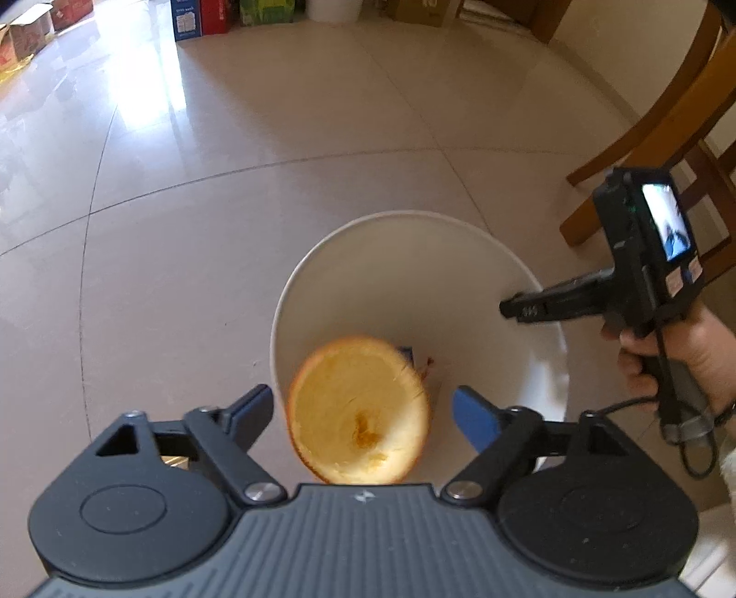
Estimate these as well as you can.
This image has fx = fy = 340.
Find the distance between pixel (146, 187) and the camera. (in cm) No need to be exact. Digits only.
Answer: 54
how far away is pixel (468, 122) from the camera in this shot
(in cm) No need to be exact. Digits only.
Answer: 78
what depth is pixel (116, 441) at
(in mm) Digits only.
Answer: 71
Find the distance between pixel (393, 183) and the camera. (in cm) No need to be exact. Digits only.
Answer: 63
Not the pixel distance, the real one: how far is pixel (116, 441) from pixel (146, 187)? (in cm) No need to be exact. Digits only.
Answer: 65
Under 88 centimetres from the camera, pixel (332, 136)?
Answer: Yes
